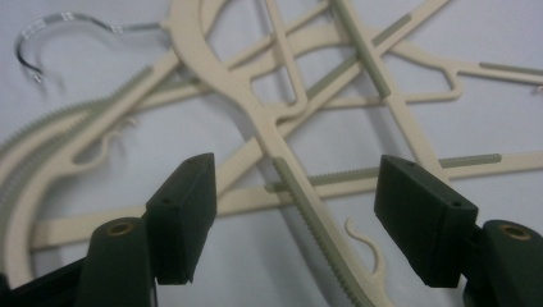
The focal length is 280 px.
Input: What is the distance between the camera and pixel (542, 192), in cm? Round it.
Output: 17 centimeters
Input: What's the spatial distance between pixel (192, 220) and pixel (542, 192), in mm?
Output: 213 millimeters
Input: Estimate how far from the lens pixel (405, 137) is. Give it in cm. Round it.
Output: 17 centimeters
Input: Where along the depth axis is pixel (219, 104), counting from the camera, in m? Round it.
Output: 0.17 meters
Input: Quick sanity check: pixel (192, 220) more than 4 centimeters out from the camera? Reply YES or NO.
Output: YES
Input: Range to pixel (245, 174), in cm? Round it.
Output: 15 centimeters
